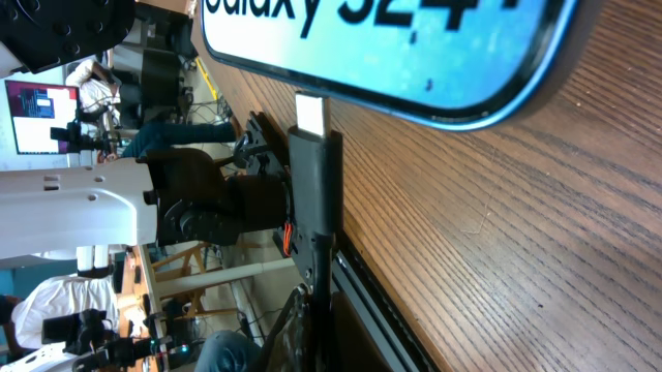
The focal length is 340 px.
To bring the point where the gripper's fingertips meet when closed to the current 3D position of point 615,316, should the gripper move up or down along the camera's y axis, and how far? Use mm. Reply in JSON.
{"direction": "down", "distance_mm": 35}

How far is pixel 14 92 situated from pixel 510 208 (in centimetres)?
401.6

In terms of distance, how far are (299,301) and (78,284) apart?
2271 mm

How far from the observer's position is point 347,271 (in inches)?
12.85

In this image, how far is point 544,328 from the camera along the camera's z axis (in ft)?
0.662

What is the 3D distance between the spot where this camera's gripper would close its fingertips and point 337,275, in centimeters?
24.3

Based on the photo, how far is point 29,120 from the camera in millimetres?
2988

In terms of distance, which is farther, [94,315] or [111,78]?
[111,78]

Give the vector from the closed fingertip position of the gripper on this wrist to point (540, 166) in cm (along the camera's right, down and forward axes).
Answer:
(12.8, -4.6, 10.6)

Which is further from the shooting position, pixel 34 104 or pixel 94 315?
pixel 34 104

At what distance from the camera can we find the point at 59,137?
3046 mm

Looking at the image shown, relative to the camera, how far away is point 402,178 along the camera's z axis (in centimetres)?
28.4

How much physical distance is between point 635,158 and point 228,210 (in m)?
0.287

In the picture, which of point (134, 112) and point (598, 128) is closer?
point (598, 128)

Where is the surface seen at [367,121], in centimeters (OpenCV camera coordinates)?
(3.7, -5.9, 31.5)

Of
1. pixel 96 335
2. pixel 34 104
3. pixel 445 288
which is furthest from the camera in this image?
pixel 34 104

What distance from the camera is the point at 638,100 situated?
0.165m

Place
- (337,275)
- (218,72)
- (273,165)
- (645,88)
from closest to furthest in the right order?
(645,88) < (337,275) < (273,165) < (218,72)

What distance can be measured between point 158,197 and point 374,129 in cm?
19.4

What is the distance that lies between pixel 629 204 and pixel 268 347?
0.196 m

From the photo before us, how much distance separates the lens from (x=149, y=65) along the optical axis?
354.2 cm

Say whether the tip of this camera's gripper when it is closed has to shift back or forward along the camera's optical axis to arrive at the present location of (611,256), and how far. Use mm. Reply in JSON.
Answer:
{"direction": "forward", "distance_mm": 81}

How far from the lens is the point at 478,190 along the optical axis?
0.232 metres

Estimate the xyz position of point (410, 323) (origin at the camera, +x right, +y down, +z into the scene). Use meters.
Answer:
(0.070, 0.119, 0.285)

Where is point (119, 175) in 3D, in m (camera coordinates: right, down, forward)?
(-0.168, -0.008, 0.268)

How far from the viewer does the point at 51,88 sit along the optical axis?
306.1cm

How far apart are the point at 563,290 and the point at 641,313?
3.4 cm
